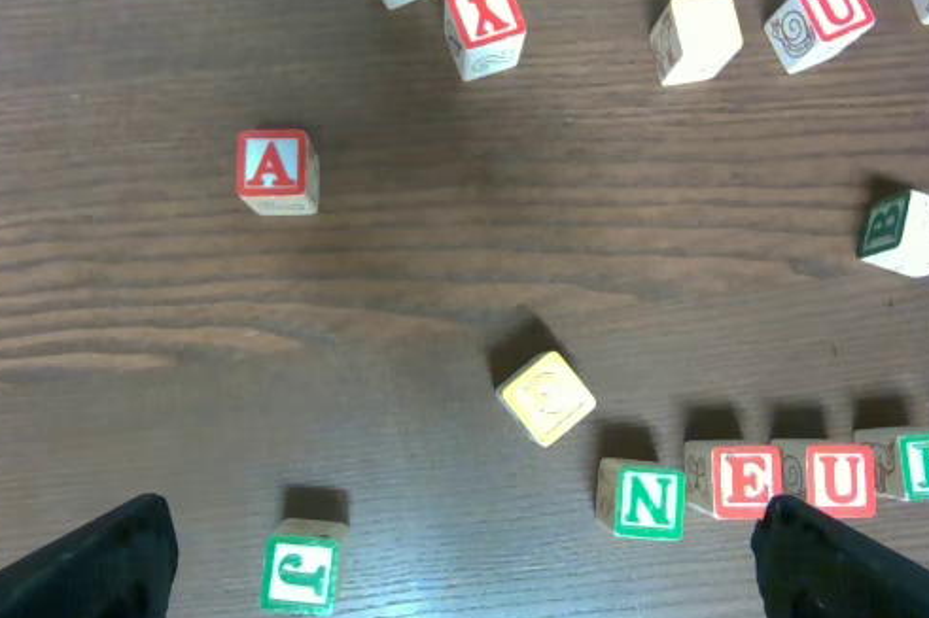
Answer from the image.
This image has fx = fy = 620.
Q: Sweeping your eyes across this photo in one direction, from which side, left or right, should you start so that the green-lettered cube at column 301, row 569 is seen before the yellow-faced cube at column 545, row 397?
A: left
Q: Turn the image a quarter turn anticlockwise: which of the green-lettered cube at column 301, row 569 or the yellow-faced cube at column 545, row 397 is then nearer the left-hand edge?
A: the yellow-faced cube
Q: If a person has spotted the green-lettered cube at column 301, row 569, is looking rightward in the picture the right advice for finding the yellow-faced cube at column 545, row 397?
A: yes
